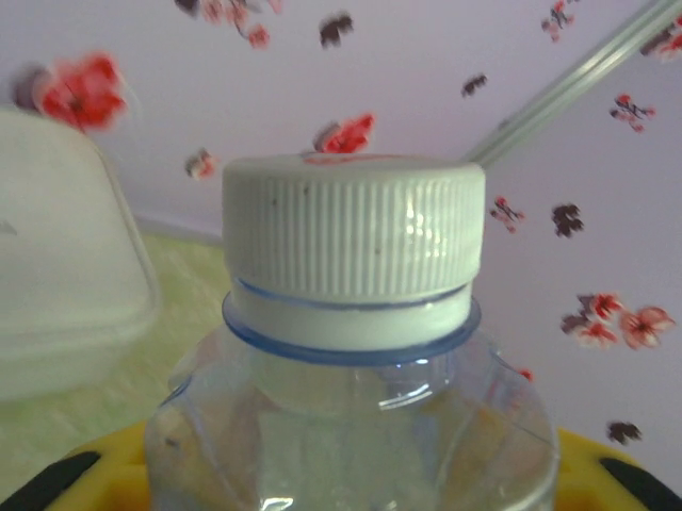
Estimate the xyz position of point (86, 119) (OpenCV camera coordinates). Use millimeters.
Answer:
(-256, -137, 418)

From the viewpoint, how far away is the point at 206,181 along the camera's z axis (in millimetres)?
556

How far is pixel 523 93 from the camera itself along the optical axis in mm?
706

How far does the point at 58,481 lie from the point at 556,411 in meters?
0.75

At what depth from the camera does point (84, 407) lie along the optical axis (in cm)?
34.9

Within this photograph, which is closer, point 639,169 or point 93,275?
point 93,275

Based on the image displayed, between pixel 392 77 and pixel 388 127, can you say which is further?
pixel 388 127

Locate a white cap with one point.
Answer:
(352, 240)

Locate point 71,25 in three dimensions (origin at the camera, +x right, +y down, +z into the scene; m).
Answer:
(-0.226, -0.194, 0.348)

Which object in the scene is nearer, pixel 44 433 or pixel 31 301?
pixel 31 301

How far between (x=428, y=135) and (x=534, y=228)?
0.25 metres

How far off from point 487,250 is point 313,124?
40.5 centimetres

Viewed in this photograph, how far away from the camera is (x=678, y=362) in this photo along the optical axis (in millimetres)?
587

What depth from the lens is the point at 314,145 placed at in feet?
1.94

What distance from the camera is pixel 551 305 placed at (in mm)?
692

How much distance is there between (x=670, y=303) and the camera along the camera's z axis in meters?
0.60

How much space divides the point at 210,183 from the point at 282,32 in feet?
0.72

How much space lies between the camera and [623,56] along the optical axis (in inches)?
26.51
